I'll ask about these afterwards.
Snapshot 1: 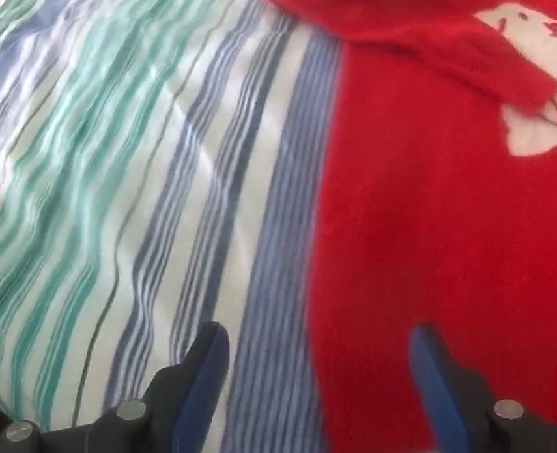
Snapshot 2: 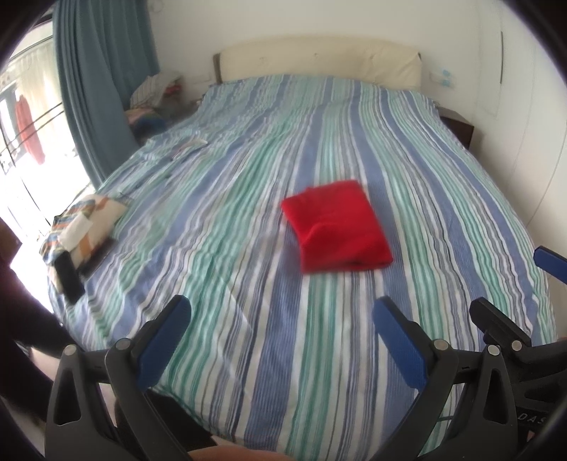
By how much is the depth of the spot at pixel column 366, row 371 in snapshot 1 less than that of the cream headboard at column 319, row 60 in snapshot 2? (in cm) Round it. 103 cm
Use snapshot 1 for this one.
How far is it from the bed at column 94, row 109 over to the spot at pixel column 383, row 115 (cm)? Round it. 19 cm
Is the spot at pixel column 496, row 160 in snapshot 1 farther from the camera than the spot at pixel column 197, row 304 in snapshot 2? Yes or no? no
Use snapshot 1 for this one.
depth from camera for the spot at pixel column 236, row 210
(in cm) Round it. 21 cm
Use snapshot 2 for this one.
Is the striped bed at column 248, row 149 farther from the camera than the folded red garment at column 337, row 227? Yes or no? yes
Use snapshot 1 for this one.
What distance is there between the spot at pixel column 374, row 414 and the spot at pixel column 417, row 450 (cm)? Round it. 3 cm
